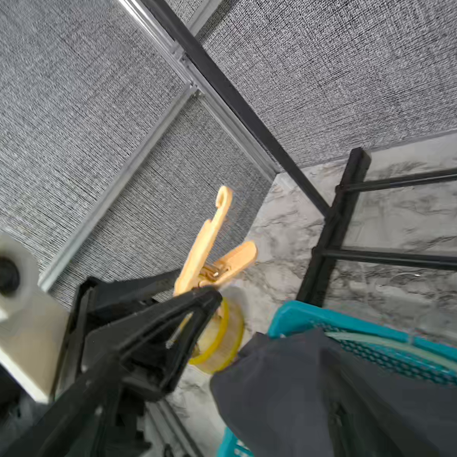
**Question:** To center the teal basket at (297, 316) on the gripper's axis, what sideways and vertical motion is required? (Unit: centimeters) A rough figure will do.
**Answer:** right: 12, down: 21

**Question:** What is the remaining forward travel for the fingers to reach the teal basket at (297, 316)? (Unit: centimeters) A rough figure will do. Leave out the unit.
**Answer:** 23

